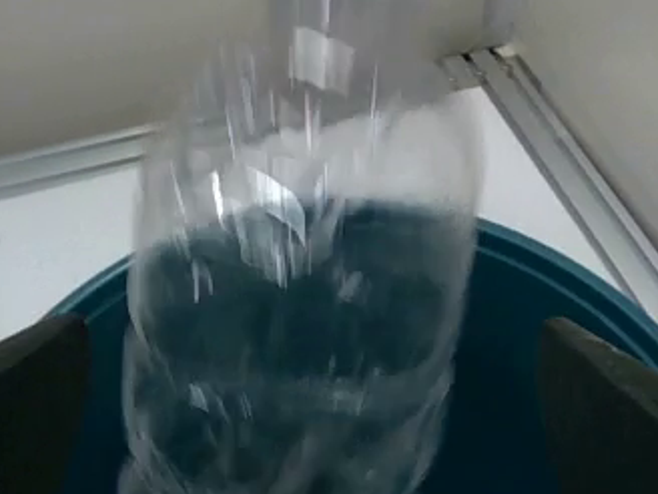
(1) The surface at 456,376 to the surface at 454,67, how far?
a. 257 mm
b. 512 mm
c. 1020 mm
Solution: b. 512 mm
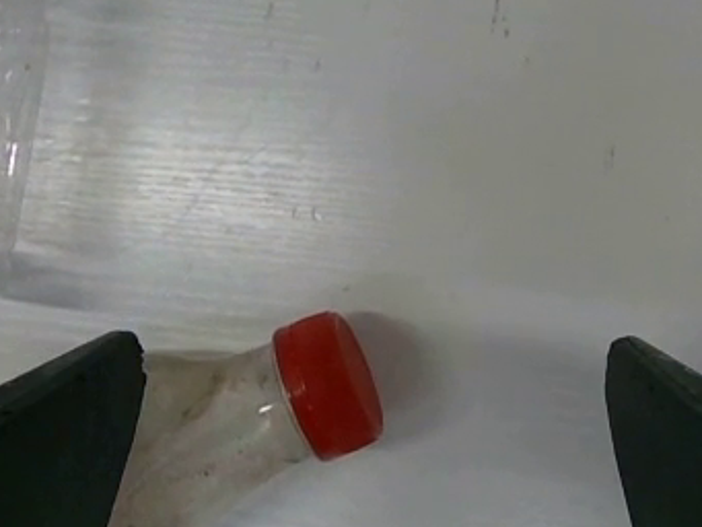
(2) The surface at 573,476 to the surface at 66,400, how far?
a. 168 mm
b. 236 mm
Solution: a. 168 mm
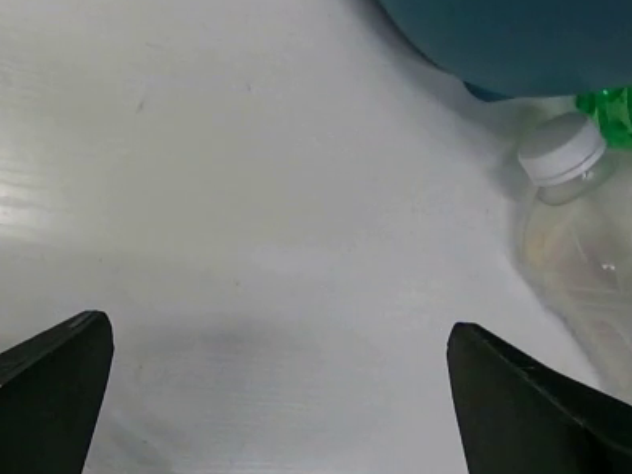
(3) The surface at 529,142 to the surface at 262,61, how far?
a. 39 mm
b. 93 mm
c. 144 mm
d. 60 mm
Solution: c. 144 mm
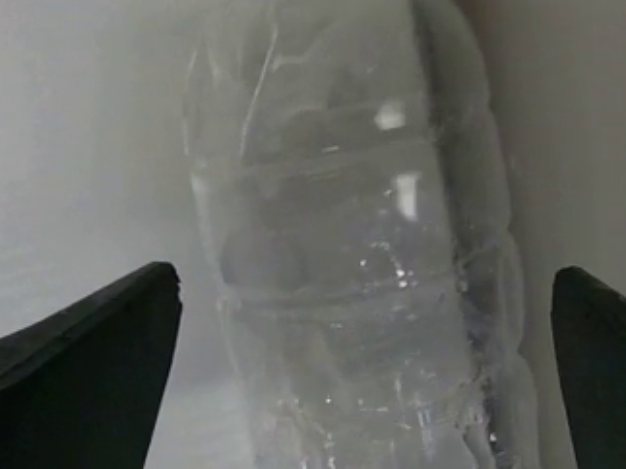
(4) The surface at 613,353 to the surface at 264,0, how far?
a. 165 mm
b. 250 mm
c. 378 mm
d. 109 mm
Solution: d. 109 mm
